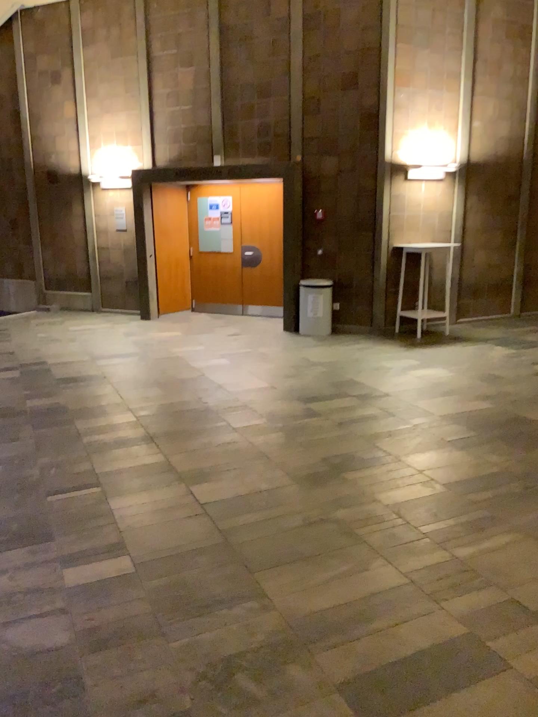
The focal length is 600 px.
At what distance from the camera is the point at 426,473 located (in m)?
3.64

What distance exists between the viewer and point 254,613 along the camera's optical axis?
92.8 inches

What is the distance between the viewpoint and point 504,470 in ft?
12.0

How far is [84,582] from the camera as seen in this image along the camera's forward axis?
2.57 meters

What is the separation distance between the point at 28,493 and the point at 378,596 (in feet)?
6.83

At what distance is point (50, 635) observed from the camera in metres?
2.24

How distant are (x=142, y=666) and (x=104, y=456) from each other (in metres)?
2.01

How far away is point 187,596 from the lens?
8.09ft

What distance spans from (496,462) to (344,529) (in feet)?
4.40

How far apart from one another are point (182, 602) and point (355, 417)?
2486 millimetres

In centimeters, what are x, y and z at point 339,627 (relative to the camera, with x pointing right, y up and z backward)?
(27, -106, -227)

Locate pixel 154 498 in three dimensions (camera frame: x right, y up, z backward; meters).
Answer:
(-0.64, -0.83, -3.34)

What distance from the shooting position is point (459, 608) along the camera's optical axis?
238cm

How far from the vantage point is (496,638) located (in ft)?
7.22

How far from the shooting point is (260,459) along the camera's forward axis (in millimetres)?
3891

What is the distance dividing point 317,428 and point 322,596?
6.62 feet

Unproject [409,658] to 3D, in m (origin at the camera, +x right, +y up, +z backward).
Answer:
(0.50, -1.09, -2.11)
